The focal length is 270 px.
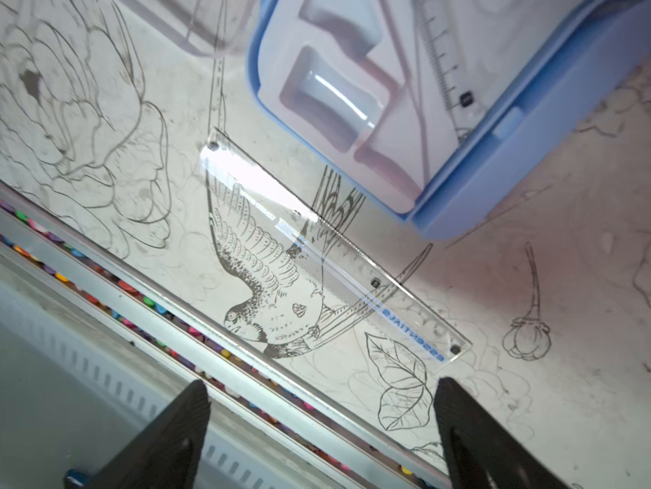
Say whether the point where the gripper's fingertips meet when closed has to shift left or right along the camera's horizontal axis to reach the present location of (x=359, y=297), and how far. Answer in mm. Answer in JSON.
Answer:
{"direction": "right", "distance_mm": 19}

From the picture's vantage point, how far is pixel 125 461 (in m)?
0.063

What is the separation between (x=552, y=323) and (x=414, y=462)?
0.378 ft

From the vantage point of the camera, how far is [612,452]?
139mm

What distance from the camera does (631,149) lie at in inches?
3.79

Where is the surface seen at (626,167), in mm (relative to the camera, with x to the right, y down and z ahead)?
(107, -25, 98)

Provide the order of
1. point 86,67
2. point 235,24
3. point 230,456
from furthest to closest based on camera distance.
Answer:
point 230,456 > point 86,67 > point 235,24

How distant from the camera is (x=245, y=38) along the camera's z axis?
0.112 meters

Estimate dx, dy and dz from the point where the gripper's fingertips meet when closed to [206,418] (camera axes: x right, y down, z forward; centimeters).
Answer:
(-4.0, 0.7, -0.1)

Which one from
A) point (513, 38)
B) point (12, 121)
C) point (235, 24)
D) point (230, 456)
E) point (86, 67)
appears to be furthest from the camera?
point (230, 456)

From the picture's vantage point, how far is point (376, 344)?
0.151 m

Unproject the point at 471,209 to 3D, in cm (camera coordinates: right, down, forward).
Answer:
(5.1, -1.1, 9.6)

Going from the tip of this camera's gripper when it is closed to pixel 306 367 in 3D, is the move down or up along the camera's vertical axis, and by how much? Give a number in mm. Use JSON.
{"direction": "down", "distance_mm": 21}

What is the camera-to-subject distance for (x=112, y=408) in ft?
0.773

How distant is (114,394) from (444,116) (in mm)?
298

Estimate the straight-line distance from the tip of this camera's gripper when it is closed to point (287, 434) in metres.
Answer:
0.130

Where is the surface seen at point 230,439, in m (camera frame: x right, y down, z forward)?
(-0.071, 0.135, 0.206)

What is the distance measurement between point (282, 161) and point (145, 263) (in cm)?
11.5

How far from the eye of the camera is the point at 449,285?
0.129 meters

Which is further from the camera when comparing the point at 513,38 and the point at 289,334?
the point at 289,334

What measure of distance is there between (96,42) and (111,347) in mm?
185

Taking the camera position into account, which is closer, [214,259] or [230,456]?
[214,259]

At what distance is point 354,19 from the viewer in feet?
0.333

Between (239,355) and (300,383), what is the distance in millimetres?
42

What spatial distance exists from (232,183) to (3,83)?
14.8 cm

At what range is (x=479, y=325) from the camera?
0.132 m

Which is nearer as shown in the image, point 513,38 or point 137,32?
point 513,38
